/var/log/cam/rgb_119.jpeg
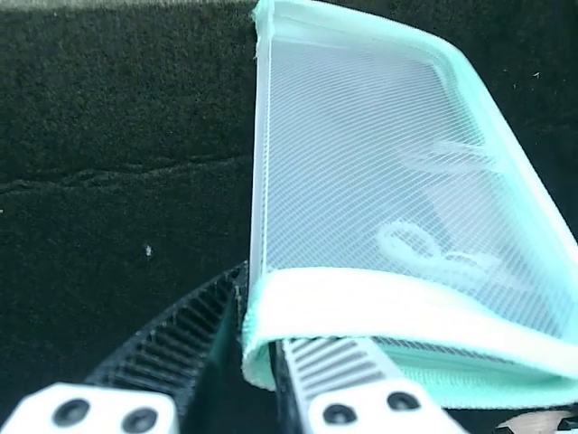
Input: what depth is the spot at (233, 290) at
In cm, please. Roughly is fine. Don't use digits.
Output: Twelve centimetres.
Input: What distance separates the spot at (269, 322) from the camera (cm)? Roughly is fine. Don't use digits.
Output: Ten centimetres.
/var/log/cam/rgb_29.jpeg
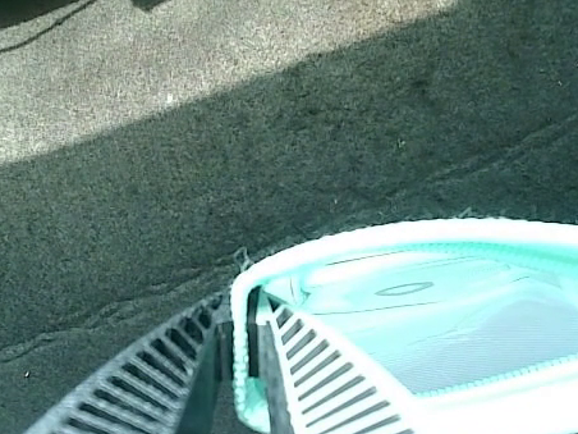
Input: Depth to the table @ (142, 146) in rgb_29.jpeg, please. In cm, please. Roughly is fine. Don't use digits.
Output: Twenty-eight centimetres.
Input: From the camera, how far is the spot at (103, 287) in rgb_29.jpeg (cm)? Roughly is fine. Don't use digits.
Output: Twenty-eight centimetres.
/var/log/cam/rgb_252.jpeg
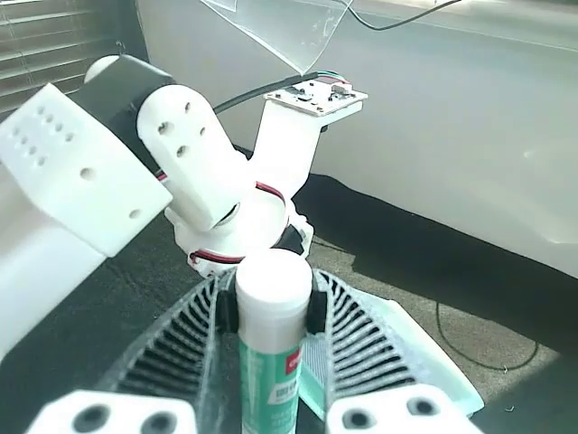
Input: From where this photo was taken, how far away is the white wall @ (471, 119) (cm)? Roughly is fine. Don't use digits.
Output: Forty-five centimetres.
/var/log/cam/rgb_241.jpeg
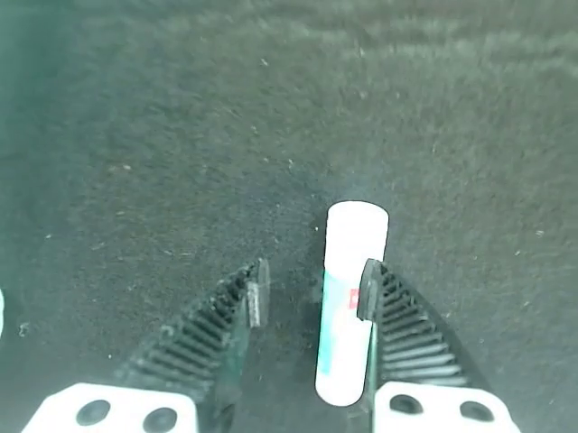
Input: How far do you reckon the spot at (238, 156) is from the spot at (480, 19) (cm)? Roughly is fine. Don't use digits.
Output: Nine centimetres.
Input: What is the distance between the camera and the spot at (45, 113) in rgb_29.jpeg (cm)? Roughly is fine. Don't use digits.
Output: Twenty-eight centimetres.
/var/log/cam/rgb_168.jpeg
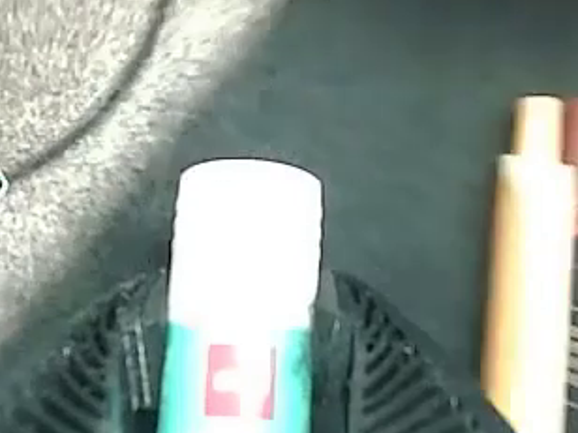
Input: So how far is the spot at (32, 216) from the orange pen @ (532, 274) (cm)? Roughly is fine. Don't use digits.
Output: Nine centimetres.
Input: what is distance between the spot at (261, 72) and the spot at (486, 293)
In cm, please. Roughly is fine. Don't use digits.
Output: Six centimetres.
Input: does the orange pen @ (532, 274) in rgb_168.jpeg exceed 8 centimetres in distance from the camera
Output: Yes.
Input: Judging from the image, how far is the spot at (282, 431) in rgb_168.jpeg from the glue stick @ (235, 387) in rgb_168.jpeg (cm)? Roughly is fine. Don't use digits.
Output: One centimetre.
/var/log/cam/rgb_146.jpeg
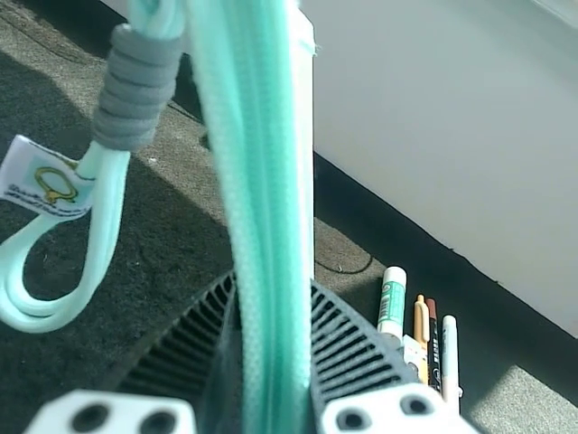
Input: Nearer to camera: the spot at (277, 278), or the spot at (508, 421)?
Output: The spot at (277, 278).
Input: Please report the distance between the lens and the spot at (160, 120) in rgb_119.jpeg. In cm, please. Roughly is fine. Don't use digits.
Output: Twenty-five centimetres.
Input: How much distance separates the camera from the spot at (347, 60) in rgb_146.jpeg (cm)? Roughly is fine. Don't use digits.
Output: Forty-three centimetres.
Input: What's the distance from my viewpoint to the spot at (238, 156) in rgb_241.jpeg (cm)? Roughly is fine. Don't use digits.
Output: Sixteen centimetres.
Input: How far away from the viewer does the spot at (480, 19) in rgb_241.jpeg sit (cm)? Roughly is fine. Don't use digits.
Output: Thirteen centimetres.
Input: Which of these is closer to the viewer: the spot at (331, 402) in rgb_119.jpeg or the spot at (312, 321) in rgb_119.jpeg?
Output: The spot at (331, 402) in rgb_119.jpeg.
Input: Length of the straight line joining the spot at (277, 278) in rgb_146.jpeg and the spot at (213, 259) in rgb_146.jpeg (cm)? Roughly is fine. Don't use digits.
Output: Twenty-two centimetres.
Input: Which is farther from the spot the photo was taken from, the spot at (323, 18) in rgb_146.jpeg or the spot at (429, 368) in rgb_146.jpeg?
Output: The spot at (323, 18) in rgb_146.jpeg.
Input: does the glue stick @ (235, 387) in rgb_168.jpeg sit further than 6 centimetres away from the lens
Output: Yes.
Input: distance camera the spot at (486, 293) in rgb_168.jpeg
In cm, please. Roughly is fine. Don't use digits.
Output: Seventeen centimetres.
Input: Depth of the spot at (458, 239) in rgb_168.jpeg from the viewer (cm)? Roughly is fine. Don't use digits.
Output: Seventeen centimetres.
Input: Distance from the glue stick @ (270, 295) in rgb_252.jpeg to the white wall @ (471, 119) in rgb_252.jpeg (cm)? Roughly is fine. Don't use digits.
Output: Forty-one centimetres.
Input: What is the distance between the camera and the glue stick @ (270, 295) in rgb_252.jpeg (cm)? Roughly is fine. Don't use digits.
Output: Eleven centimetres.
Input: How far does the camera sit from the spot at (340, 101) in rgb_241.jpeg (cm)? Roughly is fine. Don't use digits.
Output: Fifteen centimetres.
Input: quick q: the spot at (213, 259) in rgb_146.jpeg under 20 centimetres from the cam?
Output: No.
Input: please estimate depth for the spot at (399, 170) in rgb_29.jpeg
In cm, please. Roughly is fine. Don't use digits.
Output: Twenty-eight centimetres.
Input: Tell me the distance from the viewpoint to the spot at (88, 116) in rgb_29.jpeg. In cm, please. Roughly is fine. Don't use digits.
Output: Twenty-eight centimetres.
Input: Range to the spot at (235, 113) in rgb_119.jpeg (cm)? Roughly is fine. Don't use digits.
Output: Twenty-five centimetres.
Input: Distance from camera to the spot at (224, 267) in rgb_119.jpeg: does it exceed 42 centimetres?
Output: No.
